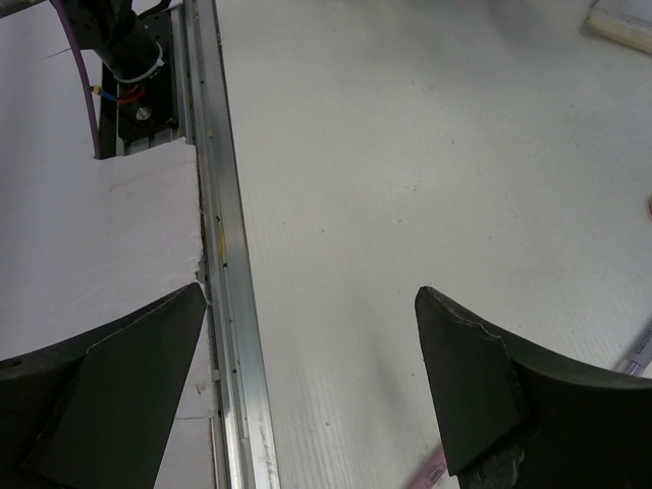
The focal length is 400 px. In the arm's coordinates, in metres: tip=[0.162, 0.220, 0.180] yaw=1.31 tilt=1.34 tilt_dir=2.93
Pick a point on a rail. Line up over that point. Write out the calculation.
Rail: pixel (229, 284)
Where the gripper would land: (362, 368)
Offset right in the picture ≈ -0.116 m
Offset up in the picture ≈ 0.076 m
Picture right, in the arm's axes = (cos(yaw), sin(yaw)) = (cos(1.31), sin(1.31)) = (0.258, 0.966)
Picture up, in the arm's axes = (-sin(yaw), cos(yaw)) = (-0.966, 0.258)
Move = offset right × picture right + offset up × picture up = -0.116 × (0.258, 0.966) + 0.076 × (-0.966, 0.258) = (-0.103, -0.092) m
New position = tip + move = (0.162, 0.220) + (-0.103, -0.092) = (0.059, 0.128) m
Distance to move = √((-0.103)² + (-0.092)²) = 0.138 m
Lined up before the move (within 0.02 m)? 0.138 ≥ 0.02, so no
